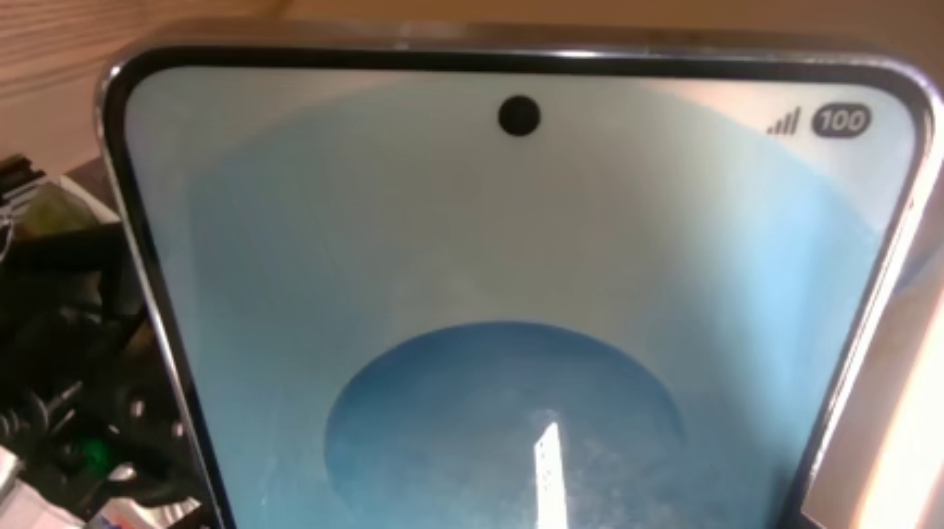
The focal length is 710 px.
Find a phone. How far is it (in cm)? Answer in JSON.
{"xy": [524, 254], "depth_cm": 6.5}
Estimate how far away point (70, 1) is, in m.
0.422
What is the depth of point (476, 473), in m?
0.078
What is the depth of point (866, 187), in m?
0.061
